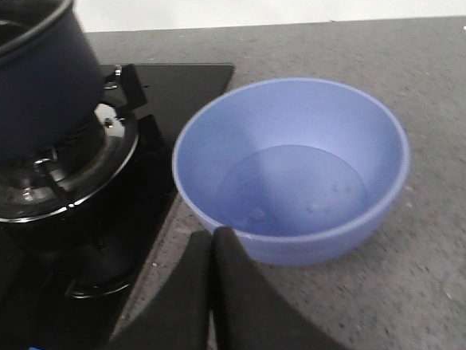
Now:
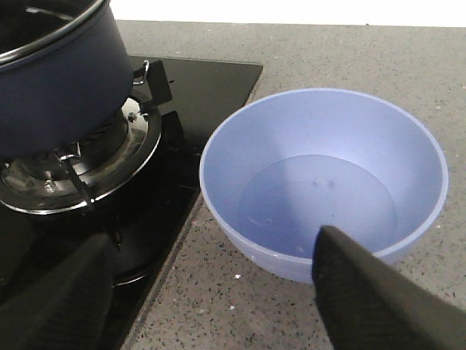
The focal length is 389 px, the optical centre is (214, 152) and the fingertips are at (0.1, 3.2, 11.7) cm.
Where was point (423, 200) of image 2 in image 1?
[387, 177]
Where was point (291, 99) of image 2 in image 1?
[259, 90]
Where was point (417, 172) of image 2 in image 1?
[382, 153]
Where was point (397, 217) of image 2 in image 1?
[367, 197]
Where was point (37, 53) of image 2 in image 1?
[4, 58]
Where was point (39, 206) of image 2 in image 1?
[19, 213]
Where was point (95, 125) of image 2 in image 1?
[68, 129]
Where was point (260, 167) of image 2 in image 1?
[235, 160]
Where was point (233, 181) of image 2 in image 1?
[209, 175]
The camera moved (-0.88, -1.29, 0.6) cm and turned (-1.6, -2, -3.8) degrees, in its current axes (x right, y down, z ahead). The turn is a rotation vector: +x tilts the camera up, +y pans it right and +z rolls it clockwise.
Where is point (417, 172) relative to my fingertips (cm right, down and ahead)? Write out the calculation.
In image 1: (382, 153)
Lens distortion: small
Without the rotation = (382, 153) rotated by (1.6, 2, 3.8) degrees = (398, 154)
Parallax in x = 398 - 417 = -19 px
Pixels from centre = 398 - 214 = 184 px
Depth = (focal length · move right - pixels from centre · move ahead) / parallax = (389 · (-0.88) - 184 · 0.6) / (-19) = (-342.32 - 110.4) / (-19) = -452.72 / (-19) = 23.8 cm
Right of the camera = (x - centre x) · depth / focal length = (417 - 214) · 23.8 / 389 = 12.4 cm
Down from the camera = (y - centre y) · depth / focal length = (172 - 152) · 23.8 / 389 = 1.2 cm
From the fingertips = (right, down, depth) - fingertips = (12.4, 1.2, 23.8) - (0.1, 3.2, 11.7) = (12.3, -2.0, 12.1) cm
Between the fingers? no
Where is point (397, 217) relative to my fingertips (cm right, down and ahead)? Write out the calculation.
In image 1: (367, 197)
Lens distortion: small
Without the rotation = (367, 197) rotated by (1.6, 2, 3.8) degrees = (379, 197)
Parallax in y = 197 - 217 = -20 px
Pixels from centre = 197 - 152 = 45 px
Depth = (focal length · move down - pixels from centre · move ahead) / parallax = (389 · (-1.29) - 45 · 0.6) / (-20) = (-501.81 - 27) / (-20) = -528.81 / (-20) = 26.4 cm
Right of the camera = (x - centre x) · depth / focal length = (397 - 214) · 26.4 / 389 = 12.4 cm
Down from the camera = (y - centre y) · depth / focal length = (217 - 152) · 26.4 / 389 = 4.4 cm
From the fingertips = (right, down, depth) - fingertips = (12.4, 4.4, 26.4) - (0.1, 3.2, 11.7) = (12.3, 1.2, 14.7) cm
Between the fingers? no
